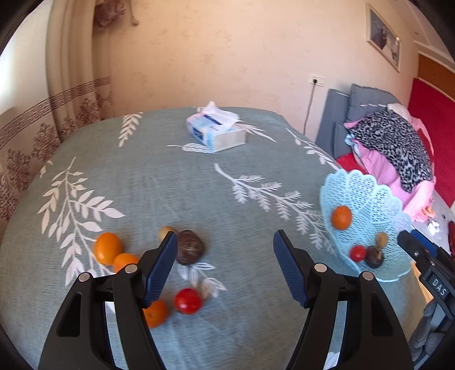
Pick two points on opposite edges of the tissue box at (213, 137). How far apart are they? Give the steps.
Real span ≈ 6.3 cm
Opposite edges: (210, 149), (219, 122)
Span in pixels = √((219 - 210)² + (149 - 122)²) = 28 px
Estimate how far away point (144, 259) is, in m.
0.078
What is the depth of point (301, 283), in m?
0.065
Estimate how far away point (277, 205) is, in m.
0.276
